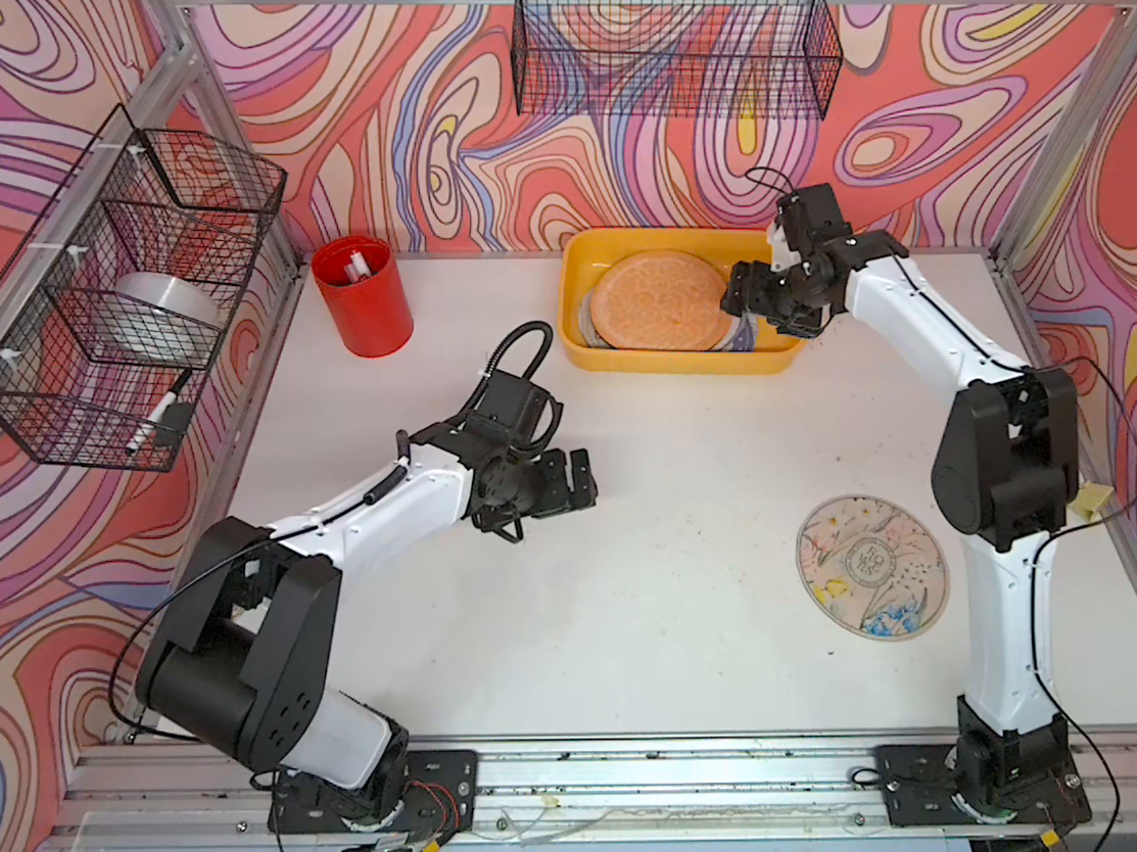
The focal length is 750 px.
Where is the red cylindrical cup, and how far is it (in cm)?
(362, 280), 102.0 cm
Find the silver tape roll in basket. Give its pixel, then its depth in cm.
(153, 318), 70.9 cm
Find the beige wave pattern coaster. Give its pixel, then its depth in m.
(868, 565), 0.898 m
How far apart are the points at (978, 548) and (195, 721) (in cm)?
56.9
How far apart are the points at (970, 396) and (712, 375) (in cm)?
52.6
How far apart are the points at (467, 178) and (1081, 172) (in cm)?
90.1
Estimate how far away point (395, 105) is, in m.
1.057
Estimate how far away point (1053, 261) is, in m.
1.148
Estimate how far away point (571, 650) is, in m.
0.849
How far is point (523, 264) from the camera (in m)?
1.264
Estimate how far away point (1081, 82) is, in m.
1.025
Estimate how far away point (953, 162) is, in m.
1.141
